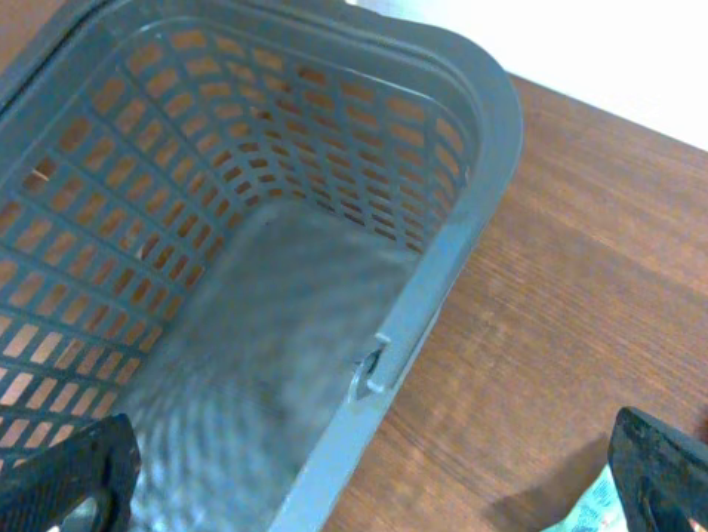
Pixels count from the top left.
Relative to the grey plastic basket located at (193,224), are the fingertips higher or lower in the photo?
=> In the photo, the fingertips appear lower than the grey plastic basket located at (193,224).
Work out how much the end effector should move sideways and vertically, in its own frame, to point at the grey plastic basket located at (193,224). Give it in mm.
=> Move the gripper 184 mm left and 99 mm down.
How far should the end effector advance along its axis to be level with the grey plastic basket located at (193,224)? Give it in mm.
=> 375 mm along the approach axis.
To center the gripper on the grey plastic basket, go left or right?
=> Should be left.
